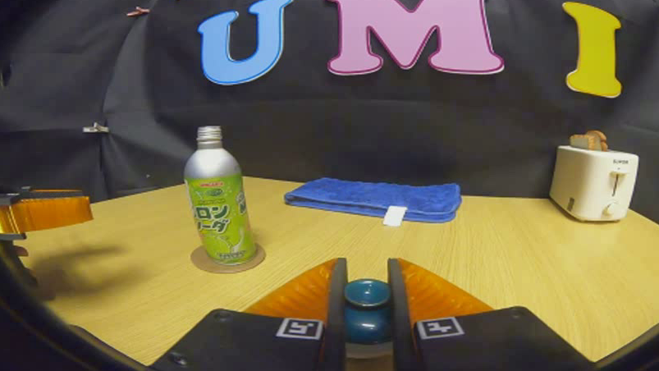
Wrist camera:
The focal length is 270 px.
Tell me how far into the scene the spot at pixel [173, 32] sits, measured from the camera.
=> 66.9 centimetres
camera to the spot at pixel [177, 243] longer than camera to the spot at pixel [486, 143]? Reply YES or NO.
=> NO
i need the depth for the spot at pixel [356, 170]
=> 63.4 centimetres
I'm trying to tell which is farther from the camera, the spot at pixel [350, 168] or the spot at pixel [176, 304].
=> The spot at pixel [350, 168]
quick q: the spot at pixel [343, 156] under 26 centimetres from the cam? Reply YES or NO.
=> NO
